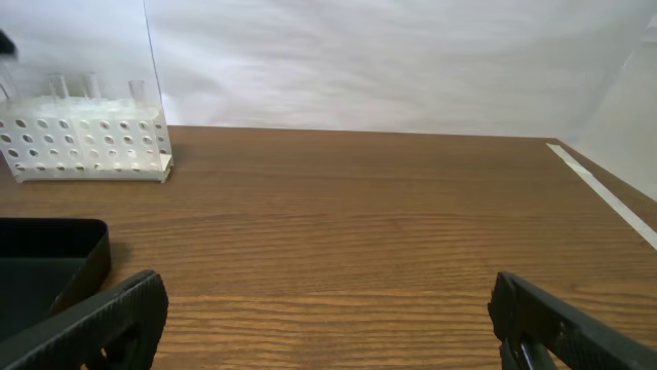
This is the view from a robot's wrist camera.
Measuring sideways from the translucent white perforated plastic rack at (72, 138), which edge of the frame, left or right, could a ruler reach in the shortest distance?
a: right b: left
b

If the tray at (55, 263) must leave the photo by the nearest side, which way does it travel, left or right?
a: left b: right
a

